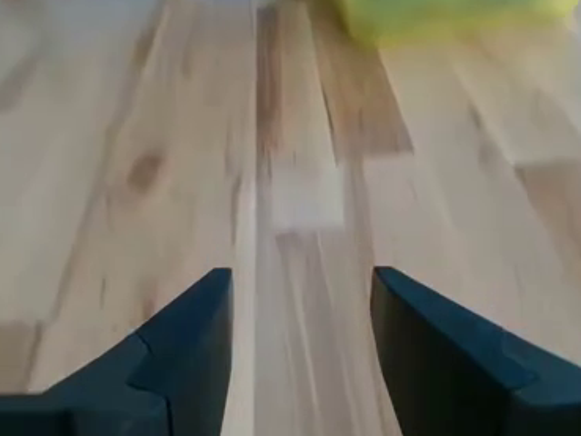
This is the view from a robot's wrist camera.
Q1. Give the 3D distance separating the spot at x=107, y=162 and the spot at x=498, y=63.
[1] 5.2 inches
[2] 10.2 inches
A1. [2]

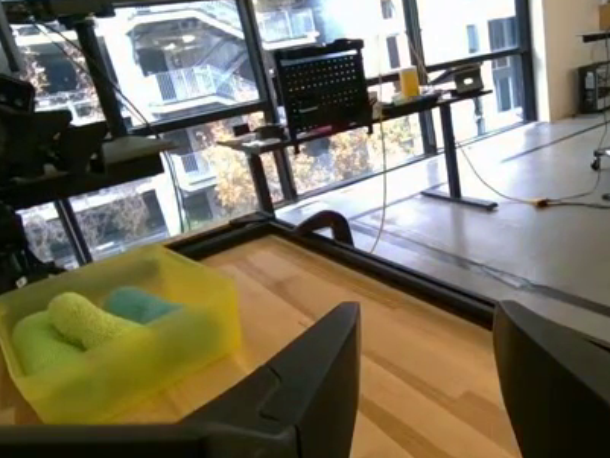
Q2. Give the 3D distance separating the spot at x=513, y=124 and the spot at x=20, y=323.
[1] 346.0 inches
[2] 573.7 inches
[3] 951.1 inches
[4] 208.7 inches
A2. [4]

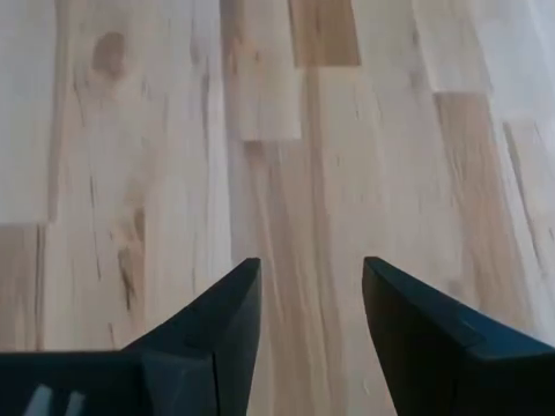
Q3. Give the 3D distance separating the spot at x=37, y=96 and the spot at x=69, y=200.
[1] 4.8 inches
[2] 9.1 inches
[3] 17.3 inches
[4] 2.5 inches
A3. [4]

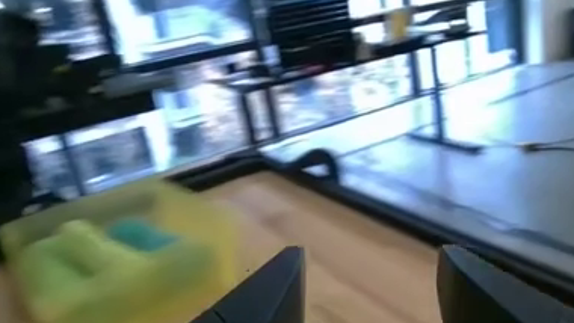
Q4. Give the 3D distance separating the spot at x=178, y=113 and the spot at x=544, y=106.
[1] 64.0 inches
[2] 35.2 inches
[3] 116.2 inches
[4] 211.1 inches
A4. [3]

